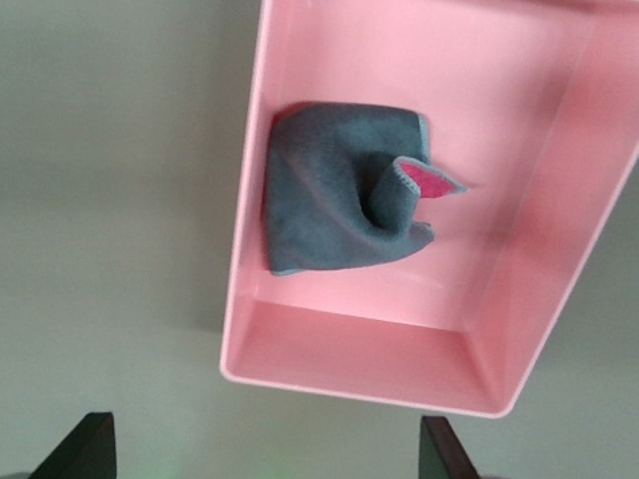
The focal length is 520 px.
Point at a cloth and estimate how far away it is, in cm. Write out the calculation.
Pixel: (344, 189)
Edges: (358, 105), (369, 265)
Span in pixels = sqrt((369 - 358)**2 + (265 - 105)**2) = 160 px
Actual span ~ 12.8 cm
Depth = focal length * actual span / span in pixels = 520 * 12.8 / 160 = 41.6 cm
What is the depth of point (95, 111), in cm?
41.6
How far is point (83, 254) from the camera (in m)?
0.480
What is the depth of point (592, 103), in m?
0.367
